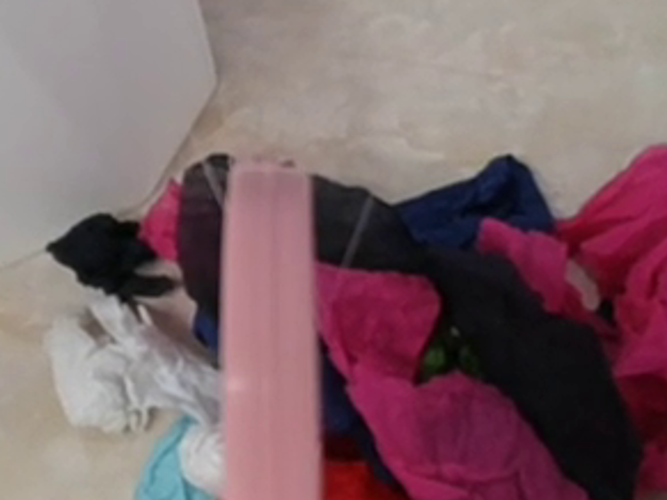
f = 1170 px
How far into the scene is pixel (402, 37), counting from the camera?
About 462 mm

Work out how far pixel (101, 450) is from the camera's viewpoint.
About 379 mm

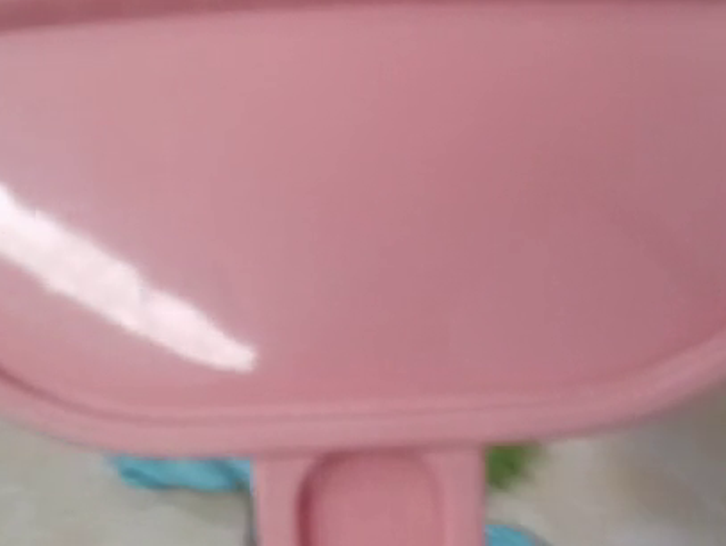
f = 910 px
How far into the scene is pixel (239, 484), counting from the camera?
About 288 mm

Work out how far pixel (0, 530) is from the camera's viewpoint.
About 303 mm

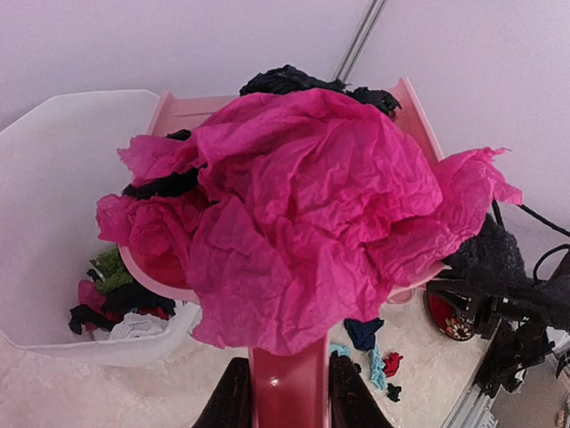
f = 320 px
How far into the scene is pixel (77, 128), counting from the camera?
About 237 mm

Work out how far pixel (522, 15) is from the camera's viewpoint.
About 412 mm

